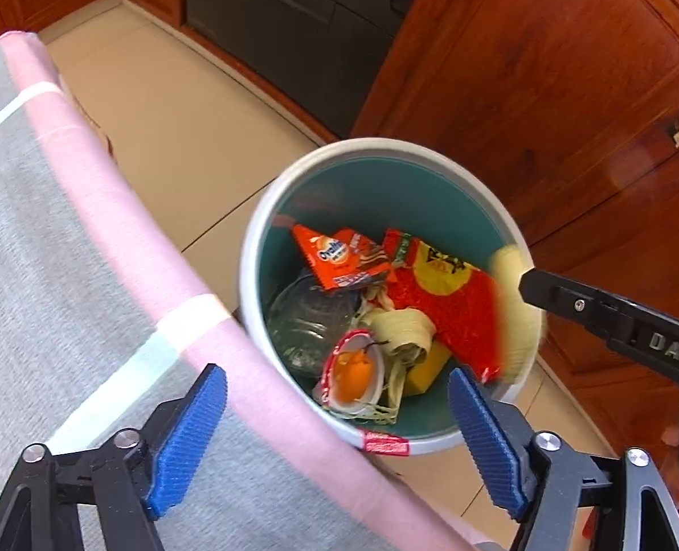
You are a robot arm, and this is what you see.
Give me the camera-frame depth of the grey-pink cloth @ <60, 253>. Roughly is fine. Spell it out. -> one hundred twenty-six millimetres
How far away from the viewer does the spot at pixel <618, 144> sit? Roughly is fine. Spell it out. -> three hundred three millimetres
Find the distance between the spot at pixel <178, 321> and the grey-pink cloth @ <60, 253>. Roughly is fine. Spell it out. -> seventy-one millimetres
